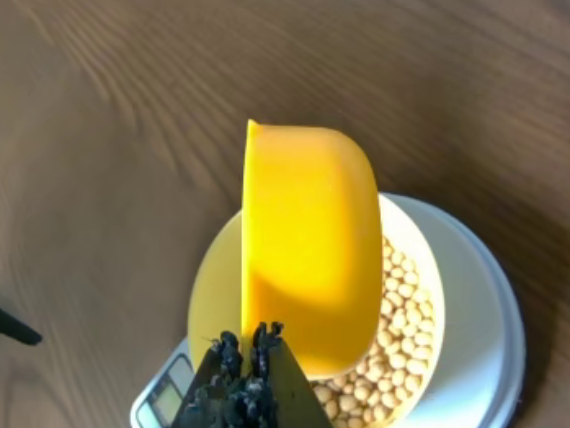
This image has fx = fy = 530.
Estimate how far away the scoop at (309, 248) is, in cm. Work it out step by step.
True size ≈ 3.1 cm
Opposite edges: (241, 248), (379, 250)
Size in the image = sqrt((379 - 241)^2 + (250 - 248)^2) = 138 px
Depth = focal length * true size / size in the image = 530 * 3.1 / 138 = 11.9 cm
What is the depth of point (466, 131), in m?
0.306
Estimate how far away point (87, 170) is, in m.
0.488
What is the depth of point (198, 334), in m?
0.257
